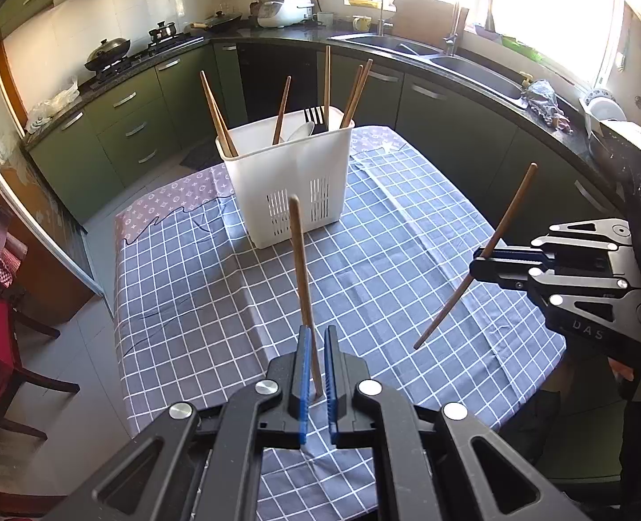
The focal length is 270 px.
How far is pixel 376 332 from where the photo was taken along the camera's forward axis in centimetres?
30.7

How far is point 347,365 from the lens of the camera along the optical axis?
0.307ft

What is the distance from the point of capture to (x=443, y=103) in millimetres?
704

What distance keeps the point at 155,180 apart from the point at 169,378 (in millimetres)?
1749

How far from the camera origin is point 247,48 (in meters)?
1.08

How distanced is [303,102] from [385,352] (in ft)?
4.03

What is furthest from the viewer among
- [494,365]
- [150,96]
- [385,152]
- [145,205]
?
[150,96]

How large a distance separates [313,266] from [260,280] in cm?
7.1

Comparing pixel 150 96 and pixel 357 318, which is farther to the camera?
pixel 150 96

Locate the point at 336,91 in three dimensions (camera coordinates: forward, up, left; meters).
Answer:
(0.975, 0.696, -0.069)

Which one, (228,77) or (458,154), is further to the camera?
(228,77)

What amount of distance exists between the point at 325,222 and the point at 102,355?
1.27 m

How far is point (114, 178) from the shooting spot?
1.31m

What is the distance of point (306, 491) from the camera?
0.21m

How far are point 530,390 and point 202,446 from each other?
0.38 m

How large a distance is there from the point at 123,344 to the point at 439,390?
407mm

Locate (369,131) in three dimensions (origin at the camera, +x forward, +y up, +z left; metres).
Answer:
(0.545, 0.281, -0.108)

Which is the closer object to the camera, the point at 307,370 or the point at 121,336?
the point at 307,370

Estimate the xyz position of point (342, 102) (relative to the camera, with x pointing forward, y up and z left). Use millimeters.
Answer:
(1000, 654, -94)

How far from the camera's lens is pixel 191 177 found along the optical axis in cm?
46.8

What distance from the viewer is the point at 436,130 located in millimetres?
793

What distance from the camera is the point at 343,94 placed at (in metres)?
0.96

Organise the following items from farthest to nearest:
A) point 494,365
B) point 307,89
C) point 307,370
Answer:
point 307,89 > point 494,365 > point 307,370
